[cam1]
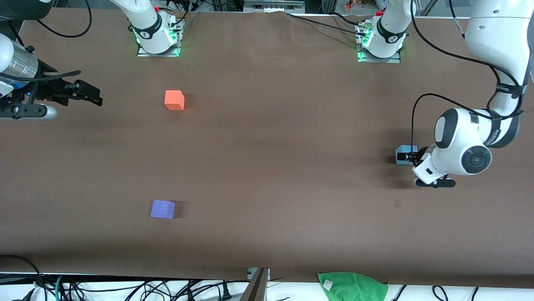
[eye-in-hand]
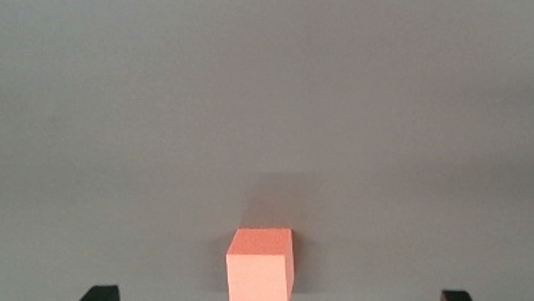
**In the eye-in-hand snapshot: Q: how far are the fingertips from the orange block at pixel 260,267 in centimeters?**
40.7 cm

